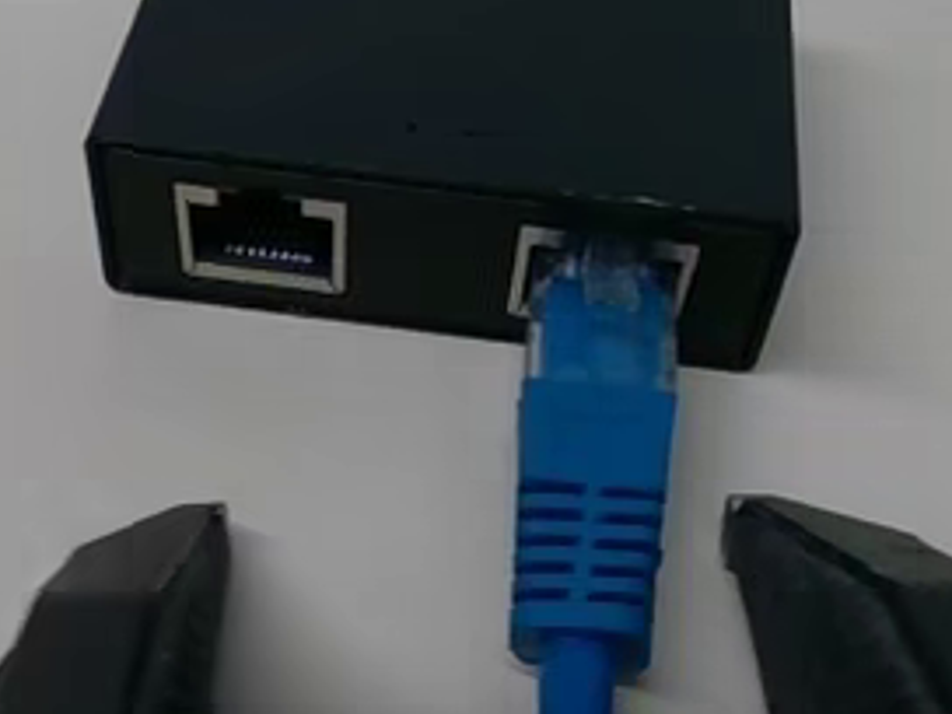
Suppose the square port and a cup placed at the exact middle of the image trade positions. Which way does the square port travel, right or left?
right
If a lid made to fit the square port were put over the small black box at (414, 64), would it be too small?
yes
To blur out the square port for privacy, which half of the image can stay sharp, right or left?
right
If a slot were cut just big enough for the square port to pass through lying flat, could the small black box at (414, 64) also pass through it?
no
